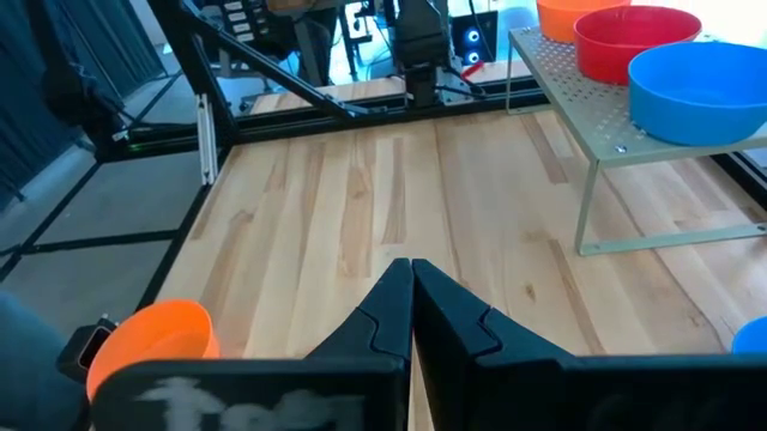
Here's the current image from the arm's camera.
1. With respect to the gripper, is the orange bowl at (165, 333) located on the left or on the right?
left
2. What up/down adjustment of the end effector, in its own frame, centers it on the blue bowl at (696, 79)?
up: 4.6 centimetres
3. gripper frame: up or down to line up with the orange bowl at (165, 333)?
down
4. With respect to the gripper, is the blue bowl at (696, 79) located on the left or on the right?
right
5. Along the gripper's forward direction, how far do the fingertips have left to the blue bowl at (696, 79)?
29.2 centimetres
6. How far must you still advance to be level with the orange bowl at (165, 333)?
26.0 centimetres
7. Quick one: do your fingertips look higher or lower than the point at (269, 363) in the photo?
higher
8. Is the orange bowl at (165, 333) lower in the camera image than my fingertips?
yes
